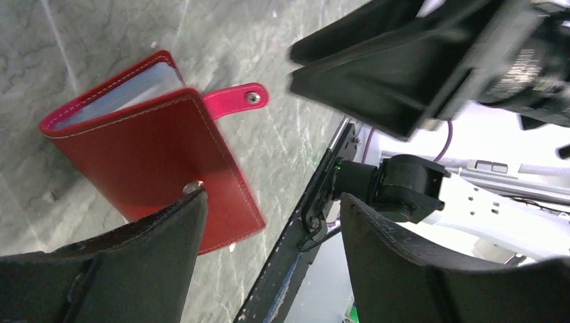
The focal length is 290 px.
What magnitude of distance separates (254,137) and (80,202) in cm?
15.2

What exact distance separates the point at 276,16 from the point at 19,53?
7.97 inches

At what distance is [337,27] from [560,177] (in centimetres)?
73.1

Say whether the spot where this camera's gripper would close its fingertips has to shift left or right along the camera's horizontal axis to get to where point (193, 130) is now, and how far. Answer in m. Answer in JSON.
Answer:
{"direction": "left", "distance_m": 0.035}

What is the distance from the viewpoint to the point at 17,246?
131mm

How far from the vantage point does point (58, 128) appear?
0.431ft

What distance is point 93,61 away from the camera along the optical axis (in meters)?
0.144

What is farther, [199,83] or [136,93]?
[199,83]

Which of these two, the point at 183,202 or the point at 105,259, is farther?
the point at 183,202

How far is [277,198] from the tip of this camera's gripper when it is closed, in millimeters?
183

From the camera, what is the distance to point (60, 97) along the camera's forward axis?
135 mm

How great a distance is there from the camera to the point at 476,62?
0.477 feet

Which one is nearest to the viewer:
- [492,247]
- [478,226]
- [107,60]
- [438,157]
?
[107,60]

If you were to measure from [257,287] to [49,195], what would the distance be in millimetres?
242

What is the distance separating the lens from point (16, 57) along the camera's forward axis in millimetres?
120

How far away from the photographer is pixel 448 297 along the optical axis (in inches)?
2.05

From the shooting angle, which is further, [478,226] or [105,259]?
[478,226]

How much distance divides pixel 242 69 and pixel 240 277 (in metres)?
0.201

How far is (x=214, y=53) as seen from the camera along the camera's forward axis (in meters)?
0.212

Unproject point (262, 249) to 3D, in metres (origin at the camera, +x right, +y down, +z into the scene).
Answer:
(-0.024, 0.096, 0.322)

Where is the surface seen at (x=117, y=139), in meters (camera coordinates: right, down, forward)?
(-0.075, -0.011, 0.130)

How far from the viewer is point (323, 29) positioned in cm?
19.8

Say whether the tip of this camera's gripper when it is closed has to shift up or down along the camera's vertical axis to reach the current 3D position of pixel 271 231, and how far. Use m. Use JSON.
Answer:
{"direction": "down", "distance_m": 0.060}

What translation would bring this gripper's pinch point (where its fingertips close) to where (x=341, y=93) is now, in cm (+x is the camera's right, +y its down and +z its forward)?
(4.0, -5.9, 2.2)

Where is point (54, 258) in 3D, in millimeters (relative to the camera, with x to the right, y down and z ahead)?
(-49, 20, 61)

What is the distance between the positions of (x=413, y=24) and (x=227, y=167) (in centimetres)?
11.9

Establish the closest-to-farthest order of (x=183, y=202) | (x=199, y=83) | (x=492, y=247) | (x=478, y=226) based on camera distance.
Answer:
(x=183, y=202) < (x=199, y=83) < (x=478, y=226) < (x=492, y=247)
